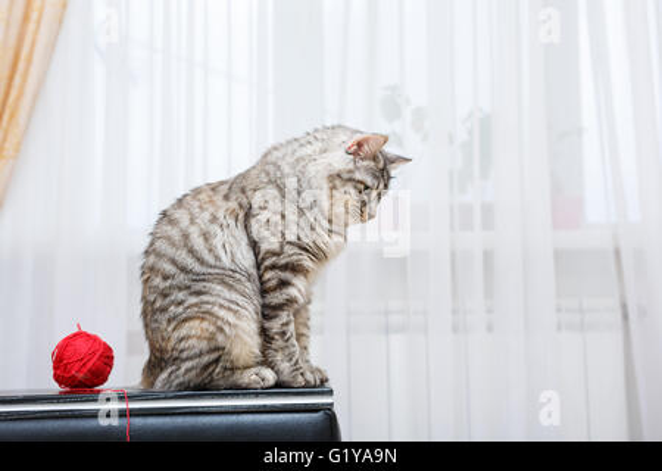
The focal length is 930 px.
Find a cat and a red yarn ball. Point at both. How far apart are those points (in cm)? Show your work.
Cat: at (256, 264), depth ~ 116.2 cm
Red yarn ball: at (81, 361), depth ~ 114.6 cm
Difference across the image ~ 24.4 cm
Depth difference = 116.2 - 114.6 = 1.6 cm
Distance = sqrt(difference across the image**2 + depth difference**2) = sqrt(24.4**2 + 1.6**2) = 24.5 cm
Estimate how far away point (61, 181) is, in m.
1.55
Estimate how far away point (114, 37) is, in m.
1.57
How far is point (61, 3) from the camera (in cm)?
156.1
